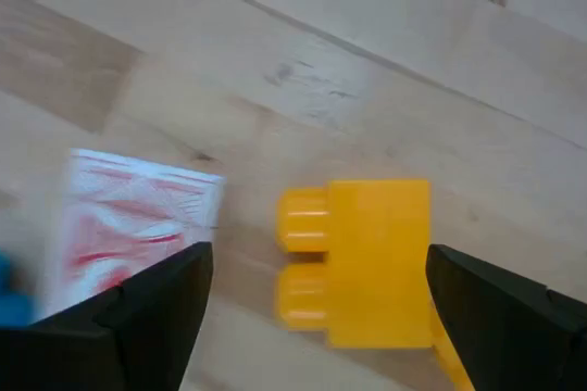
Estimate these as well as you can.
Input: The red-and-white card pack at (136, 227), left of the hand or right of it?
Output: left
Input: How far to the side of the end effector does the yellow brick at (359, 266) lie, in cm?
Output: 1.7 cm to the right
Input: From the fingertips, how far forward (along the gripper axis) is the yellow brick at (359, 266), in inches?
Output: ~0.9 in
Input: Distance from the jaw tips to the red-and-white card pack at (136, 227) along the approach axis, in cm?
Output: ~3.9 cm
